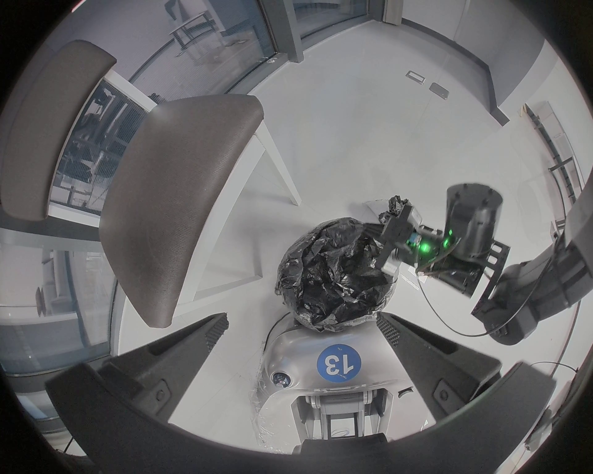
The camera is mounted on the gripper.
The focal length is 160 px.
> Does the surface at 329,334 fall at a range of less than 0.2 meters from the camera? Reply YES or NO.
NO.
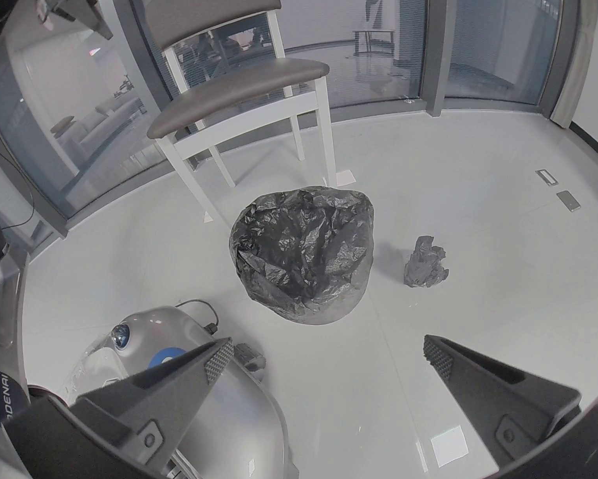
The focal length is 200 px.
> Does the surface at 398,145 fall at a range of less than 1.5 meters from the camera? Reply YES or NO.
YES.
